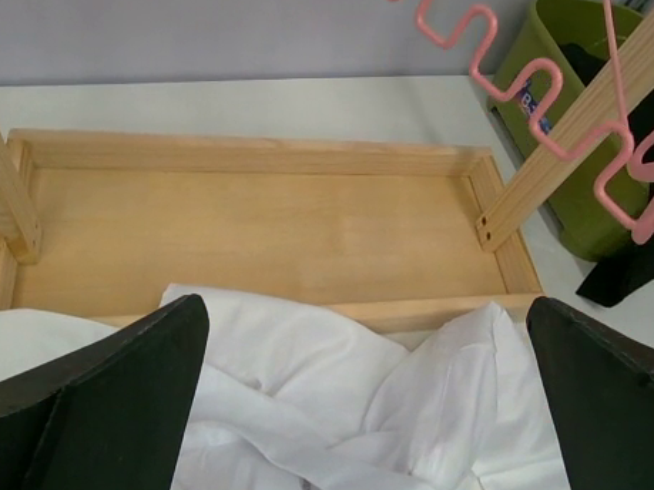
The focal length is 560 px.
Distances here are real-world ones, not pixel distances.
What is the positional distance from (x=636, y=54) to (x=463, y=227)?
1.027 feet

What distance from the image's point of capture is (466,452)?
0.47 meters

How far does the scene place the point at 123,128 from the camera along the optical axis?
2.272 feet

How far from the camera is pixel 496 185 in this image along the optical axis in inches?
27.63

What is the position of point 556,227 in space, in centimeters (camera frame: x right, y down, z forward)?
(32.0, -2.5, 74.5)

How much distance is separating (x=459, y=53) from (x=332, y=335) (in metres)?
0.53

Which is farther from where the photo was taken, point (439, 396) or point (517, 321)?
point (517, 321)

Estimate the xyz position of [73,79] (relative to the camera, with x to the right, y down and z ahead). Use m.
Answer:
(-0.310, -0.205, 0.711)

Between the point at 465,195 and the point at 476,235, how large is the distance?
0.06m

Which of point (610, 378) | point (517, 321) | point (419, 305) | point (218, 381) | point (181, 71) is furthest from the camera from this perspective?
point (181, 71)

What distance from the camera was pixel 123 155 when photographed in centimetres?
63.7

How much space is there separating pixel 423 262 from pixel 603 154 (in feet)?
0.83

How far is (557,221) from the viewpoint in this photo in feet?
2.48

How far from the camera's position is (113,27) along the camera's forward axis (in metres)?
0.67

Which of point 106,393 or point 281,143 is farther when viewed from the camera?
point 281,143

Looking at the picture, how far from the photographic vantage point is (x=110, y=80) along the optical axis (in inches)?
28.61

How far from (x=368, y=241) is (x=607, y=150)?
304mm

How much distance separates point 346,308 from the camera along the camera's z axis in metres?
0.56

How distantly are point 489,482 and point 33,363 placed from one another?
1.421ft

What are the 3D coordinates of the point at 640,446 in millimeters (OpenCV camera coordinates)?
(51, 33, 86)

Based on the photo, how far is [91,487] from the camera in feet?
0.30

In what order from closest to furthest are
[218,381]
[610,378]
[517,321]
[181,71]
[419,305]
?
1. [610,378]
2. [218,381]
3. [419,305]
4. [517,321]
5. [181,71]

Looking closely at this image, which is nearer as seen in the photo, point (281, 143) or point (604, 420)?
point (604, 420)
